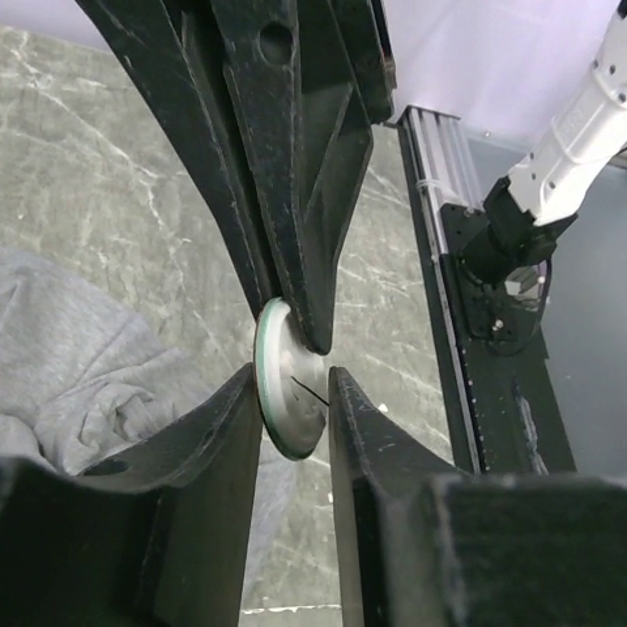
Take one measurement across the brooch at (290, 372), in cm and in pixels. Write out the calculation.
Actual size: about 3.9 cm
Opposite edges: (288, 305), (294, 461)
Size in pixels = sqrt((294 - 288)^2 + (461 - 305)^2) = 156 px
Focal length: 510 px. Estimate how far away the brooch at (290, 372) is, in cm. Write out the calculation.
Distance from the camera = focal length * actual size / size in pixels = 510 * 3.9 / 156 = 12.8 cm
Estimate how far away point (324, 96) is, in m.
0.147
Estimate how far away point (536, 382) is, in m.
0.591
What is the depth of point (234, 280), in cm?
52.4
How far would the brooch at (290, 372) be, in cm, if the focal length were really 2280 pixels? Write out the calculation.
Distance from the camera = focal length * actual size / size in pixels = 2280 * 3.9 / 156 = 57.0 cm
